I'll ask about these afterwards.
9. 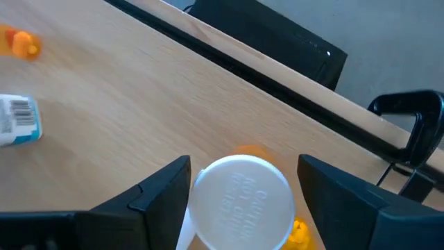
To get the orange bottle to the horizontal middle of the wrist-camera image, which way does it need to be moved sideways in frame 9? Right
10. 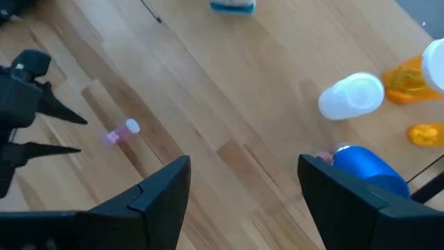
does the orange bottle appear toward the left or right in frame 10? Right
